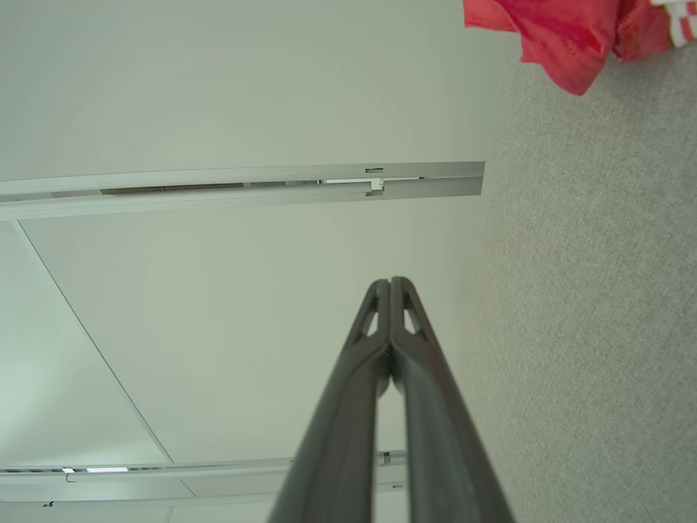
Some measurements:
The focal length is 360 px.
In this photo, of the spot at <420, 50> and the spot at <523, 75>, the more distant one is the spot at <420, 50>.
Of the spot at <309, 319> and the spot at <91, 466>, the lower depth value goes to the spot at <309, 319>.
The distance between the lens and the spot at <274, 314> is 93.7 centimetres.
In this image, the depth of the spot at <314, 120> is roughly 66.8 centimetres.
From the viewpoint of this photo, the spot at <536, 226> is 25.3 centimetres away.
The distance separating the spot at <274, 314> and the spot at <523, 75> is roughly 79.4 centimetres.
